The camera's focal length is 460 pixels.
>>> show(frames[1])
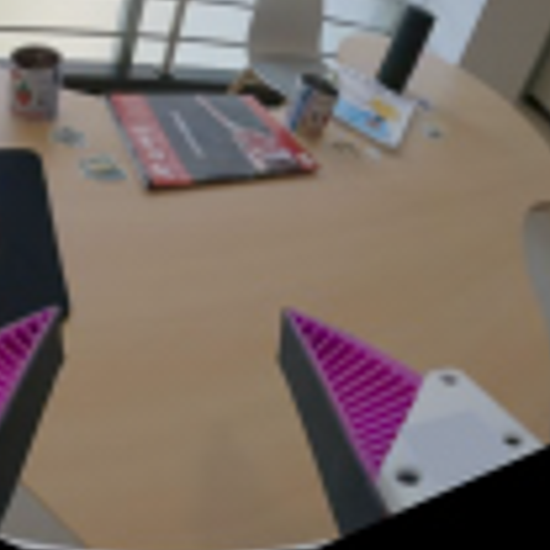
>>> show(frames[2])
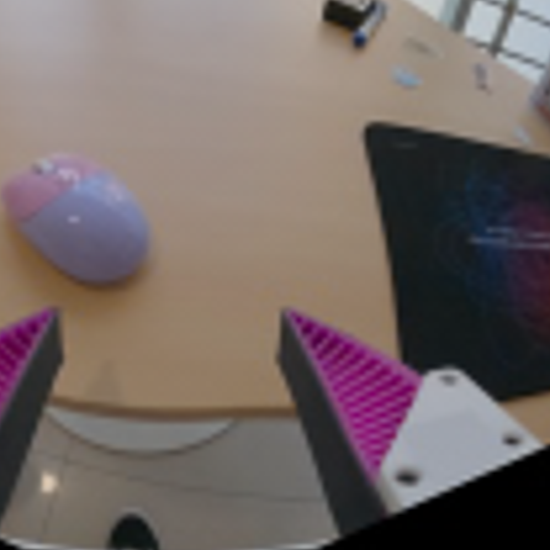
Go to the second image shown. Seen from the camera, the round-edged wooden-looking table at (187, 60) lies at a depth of 39.1 cm.
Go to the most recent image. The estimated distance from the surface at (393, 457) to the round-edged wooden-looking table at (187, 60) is 39.9 cm.
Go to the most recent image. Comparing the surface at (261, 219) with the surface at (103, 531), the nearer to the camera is the surface at (261, 219).
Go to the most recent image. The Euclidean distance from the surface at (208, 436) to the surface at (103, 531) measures 30.4 cm.
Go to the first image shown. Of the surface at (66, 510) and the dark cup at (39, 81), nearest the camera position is the surface at (66, 510).
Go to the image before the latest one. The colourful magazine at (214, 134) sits 64.5 cm from the camera.
